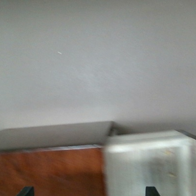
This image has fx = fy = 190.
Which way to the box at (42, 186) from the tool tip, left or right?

Hmm, left.

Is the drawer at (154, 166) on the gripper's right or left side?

Hmm, right.

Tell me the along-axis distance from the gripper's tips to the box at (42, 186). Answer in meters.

About 0.061 m, forward only.

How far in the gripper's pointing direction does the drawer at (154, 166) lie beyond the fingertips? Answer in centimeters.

8.1 cm.

